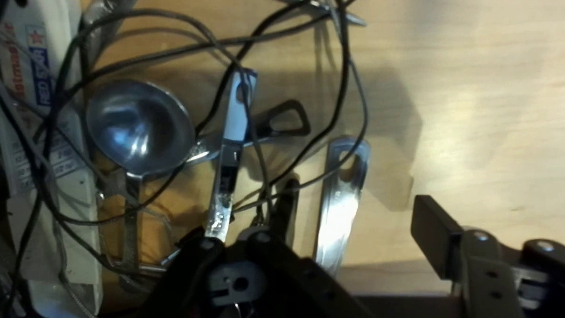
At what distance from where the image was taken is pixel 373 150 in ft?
0.543

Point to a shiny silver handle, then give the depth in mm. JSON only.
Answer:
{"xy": [339, 199], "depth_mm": 177}

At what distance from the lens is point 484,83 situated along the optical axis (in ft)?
0.497

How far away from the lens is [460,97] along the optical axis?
15.4 centimetres

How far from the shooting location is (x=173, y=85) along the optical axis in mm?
151

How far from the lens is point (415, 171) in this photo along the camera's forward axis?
0.170 m

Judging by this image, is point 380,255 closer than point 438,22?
No

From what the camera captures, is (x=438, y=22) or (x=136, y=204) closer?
(x=438, y=22)

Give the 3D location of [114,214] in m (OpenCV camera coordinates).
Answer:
(-0.084, 0.028, 0.174)

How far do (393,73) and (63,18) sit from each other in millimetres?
132

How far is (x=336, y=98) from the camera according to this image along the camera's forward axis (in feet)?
0.509

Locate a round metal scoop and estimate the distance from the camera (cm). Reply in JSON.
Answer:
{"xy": [140, 126], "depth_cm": 15.0}

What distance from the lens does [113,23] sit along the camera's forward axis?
5.42 inches

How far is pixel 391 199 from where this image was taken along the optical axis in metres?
0.177

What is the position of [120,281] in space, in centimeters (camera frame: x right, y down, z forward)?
(-8.7, 6.6, 18.6)

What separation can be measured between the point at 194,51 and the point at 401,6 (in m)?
0.086

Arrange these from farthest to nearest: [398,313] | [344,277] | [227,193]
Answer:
[344,277] > [227,193] > [398,313]

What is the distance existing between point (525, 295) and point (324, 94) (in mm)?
102

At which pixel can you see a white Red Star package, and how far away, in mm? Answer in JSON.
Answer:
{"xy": [51, 148], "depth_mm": 149}

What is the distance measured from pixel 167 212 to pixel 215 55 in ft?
0.277
